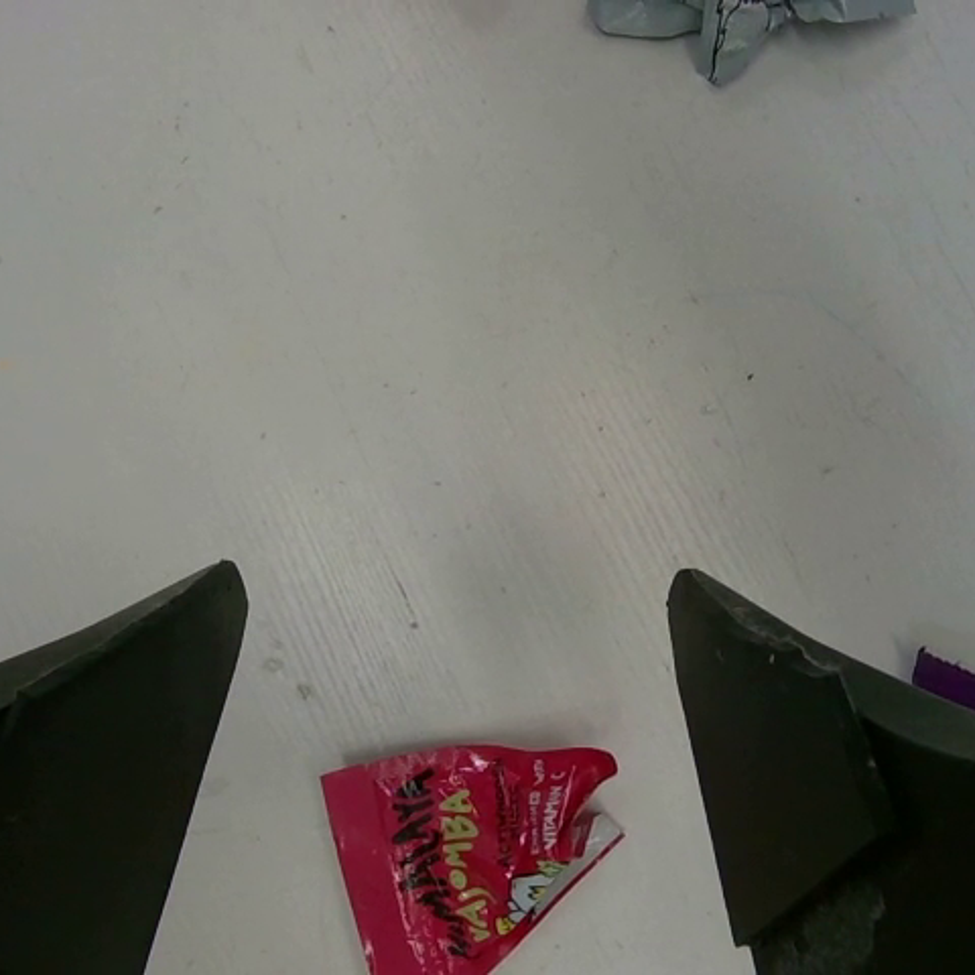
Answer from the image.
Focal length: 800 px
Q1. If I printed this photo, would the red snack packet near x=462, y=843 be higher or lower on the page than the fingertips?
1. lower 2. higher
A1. 1. lower

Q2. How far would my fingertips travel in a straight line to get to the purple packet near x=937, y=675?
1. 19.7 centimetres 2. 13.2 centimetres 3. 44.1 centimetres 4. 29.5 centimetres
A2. 1. 19.7 centimetres

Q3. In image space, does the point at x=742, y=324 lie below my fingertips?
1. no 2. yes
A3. 1. no

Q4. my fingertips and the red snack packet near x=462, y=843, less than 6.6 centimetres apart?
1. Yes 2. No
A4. 2. No

